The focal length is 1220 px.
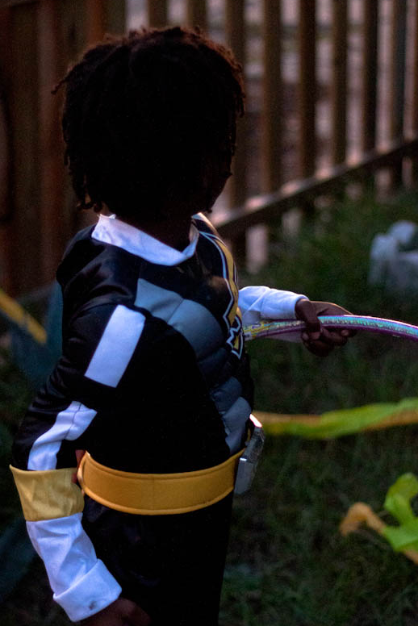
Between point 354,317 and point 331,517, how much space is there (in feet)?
3.90

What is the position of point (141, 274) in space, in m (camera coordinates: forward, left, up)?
(1.79, 0.10, 0.06)

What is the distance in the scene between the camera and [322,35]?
8.38 m

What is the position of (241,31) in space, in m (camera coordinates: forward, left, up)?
(4.91, -0.13, 1.13)

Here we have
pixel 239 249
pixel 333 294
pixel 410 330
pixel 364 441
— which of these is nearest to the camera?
pixel 410 330

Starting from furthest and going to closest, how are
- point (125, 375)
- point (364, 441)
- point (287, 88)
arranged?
point (287, 88) → point (364, 441) → point (125, 375)

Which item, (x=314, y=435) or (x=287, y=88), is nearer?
(x=314, y=435)

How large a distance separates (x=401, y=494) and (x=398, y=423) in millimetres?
565

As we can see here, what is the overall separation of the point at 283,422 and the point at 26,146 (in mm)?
1343

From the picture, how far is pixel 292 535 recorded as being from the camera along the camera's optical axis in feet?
10.4

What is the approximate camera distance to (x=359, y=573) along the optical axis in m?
2.96

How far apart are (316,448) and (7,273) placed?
51.9 inches

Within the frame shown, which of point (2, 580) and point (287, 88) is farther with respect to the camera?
point (287, 88)

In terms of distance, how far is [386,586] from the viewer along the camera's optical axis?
9.58 ft

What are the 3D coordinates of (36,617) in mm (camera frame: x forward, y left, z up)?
(2977, 421, -744)

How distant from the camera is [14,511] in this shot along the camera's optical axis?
3149mm

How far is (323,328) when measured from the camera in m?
2.14

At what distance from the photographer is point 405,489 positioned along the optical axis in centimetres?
299

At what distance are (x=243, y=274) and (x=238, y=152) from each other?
0.52m

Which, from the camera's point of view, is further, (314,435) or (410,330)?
(314,435)

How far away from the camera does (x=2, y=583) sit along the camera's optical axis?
116 inches

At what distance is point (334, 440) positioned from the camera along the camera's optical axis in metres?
3.56

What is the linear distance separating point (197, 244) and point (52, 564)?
0.54 meters
